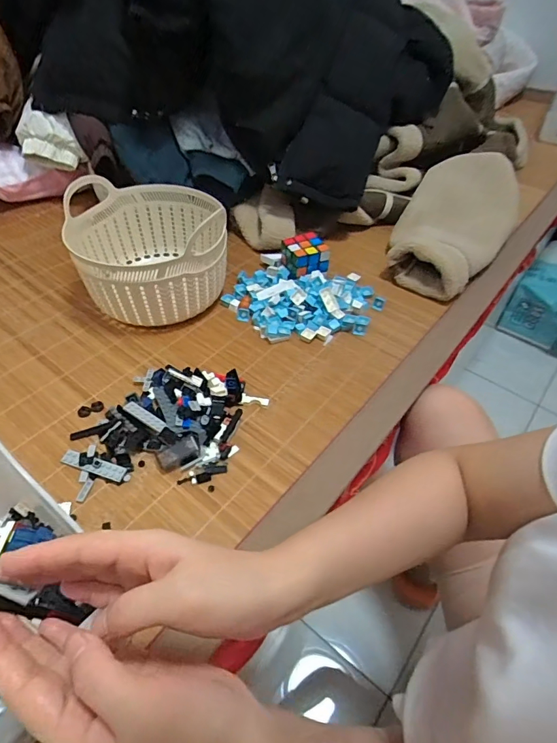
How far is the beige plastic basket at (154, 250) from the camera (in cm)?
66.4
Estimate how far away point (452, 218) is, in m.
0.747
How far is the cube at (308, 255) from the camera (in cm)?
72.2
